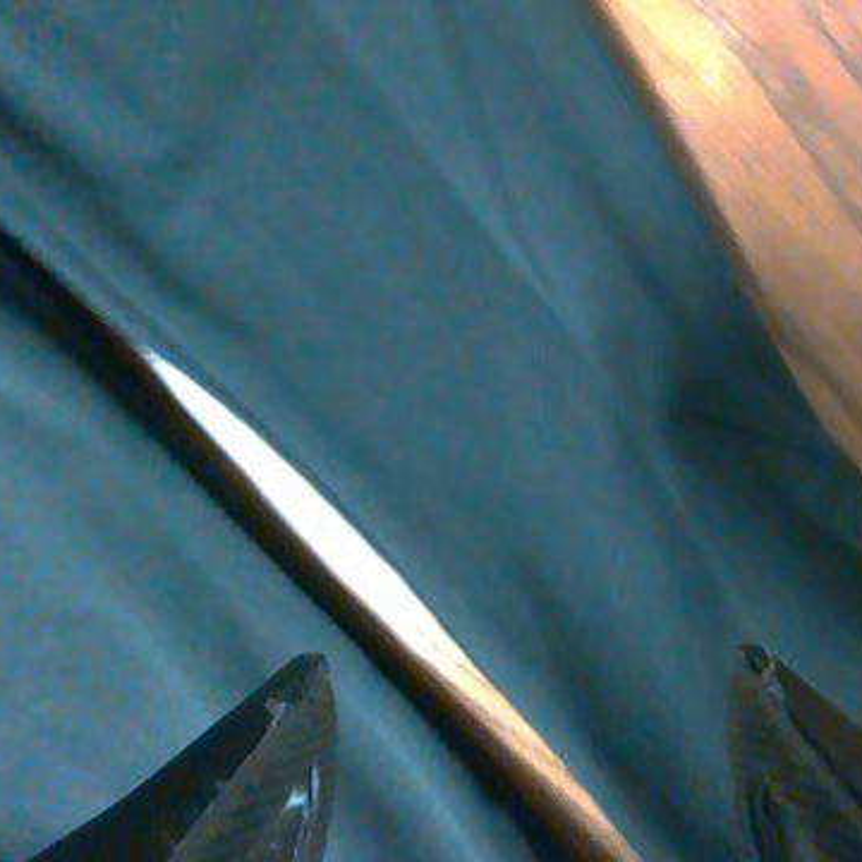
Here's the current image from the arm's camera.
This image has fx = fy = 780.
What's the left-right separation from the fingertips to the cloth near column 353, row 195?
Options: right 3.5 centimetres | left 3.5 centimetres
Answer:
left 3.5 centimetres
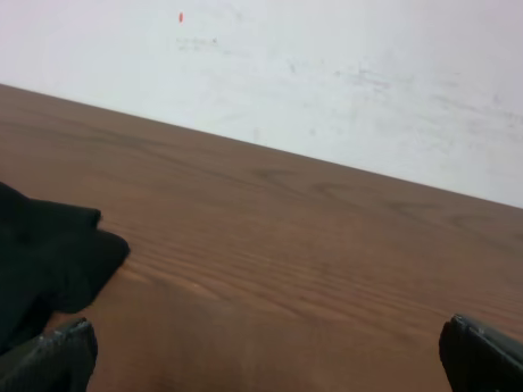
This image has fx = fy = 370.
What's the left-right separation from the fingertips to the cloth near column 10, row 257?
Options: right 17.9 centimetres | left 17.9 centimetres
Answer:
left 17.9 centimetres
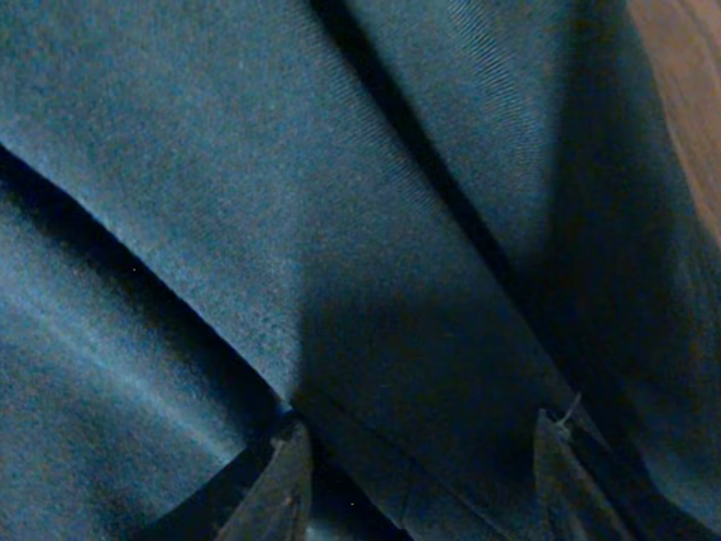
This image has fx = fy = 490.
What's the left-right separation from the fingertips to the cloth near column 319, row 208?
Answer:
left 1.7 centimetres
